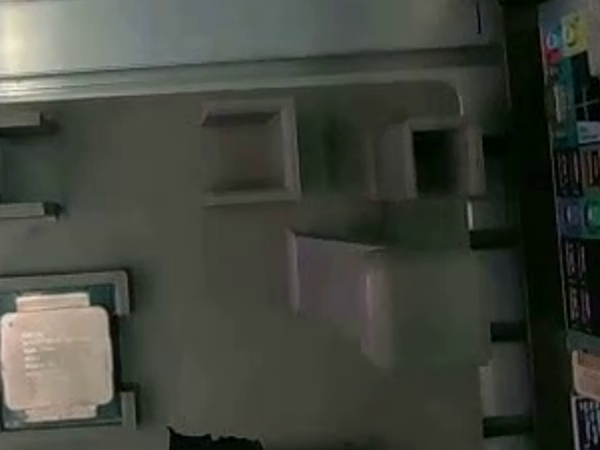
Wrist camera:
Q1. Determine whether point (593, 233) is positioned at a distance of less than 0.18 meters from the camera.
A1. No.

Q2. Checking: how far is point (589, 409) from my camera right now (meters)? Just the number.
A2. 0.344

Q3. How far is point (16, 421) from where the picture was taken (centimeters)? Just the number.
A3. 30.0

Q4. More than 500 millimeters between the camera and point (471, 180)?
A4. No.

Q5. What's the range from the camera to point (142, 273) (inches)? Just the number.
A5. 12.6

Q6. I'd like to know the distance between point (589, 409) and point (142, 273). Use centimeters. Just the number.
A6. 18.7

